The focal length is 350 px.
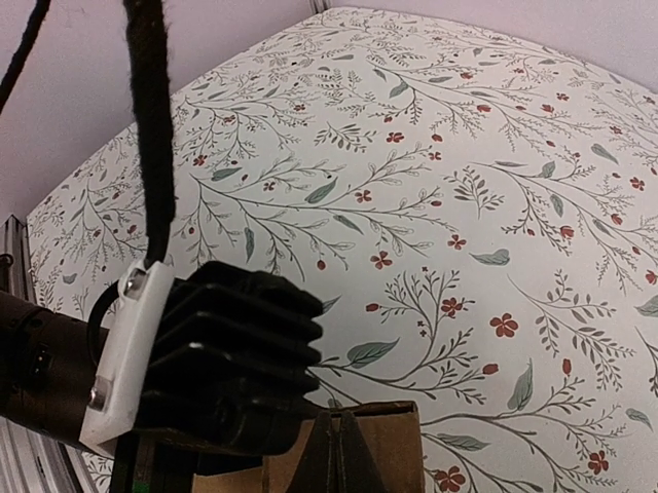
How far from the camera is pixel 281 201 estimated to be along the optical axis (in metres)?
0.29

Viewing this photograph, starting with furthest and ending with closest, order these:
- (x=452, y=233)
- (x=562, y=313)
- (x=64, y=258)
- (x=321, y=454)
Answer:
(x=64, y=258), (x=452, y=233), (x=562, y=313), (x=321, y=454)

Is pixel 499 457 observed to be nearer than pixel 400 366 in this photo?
Yes

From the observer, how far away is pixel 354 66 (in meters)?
0.42

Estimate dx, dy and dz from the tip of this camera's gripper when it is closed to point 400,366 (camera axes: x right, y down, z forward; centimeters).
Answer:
(4.0, 1.8, 10.0)

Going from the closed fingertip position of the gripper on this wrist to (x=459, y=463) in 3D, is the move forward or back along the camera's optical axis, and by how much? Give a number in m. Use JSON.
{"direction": "forward", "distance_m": 0.059}

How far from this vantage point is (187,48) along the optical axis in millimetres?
518

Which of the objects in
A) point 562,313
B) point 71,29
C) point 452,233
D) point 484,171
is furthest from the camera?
point 71,29

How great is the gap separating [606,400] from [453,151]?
0.23m

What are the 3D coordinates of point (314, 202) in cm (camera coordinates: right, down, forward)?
(-1.3, -3.3, 28.3)

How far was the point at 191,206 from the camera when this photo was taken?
315 millimetres

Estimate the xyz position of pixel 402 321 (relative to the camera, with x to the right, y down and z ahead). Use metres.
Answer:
(0.044, 0.048, 0.209)

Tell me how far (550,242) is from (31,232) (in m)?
0.60

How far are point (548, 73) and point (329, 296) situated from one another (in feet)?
1.27

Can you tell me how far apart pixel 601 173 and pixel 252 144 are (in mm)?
344

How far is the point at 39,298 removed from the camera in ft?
0.95

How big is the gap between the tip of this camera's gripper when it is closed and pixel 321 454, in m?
0.02

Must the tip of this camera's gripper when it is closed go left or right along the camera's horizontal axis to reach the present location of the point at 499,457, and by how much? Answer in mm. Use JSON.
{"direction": "right", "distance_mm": 89}

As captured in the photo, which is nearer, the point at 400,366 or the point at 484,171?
the point at 400,366

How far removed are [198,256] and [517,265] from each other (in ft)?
0.80

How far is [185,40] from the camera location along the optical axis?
1.661 ft

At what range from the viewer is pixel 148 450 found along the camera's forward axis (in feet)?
0.30

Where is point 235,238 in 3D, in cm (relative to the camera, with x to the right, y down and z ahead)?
(-7.6, -0.4, 27.8)

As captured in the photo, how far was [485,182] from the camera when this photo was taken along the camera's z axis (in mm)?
261

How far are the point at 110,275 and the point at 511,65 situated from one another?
51.5 centimetres

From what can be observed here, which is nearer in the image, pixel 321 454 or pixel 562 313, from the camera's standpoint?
pixel 321 454

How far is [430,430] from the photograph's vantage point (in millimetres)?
167
